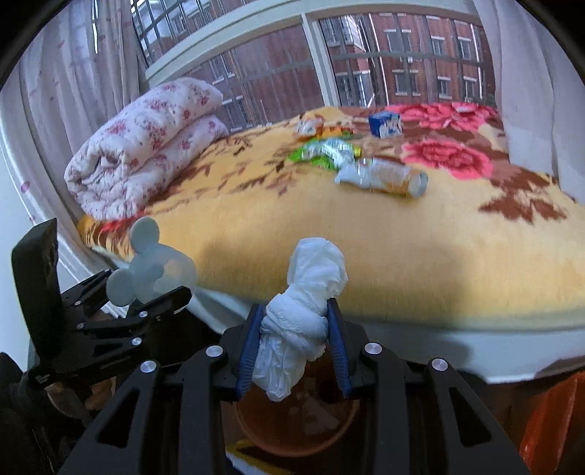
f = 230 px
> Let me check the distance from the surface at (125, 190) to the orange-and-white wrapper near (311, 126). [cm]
53.1 centimetres
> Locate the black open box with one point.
not found
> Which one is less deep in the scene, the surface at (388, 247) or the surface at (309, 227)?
the surface at (388, 247)
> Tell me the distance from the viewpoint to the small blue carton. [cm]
43.8 centimetres
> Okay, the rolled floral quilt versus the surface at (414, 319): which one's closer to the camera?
the surface at (414, 319)
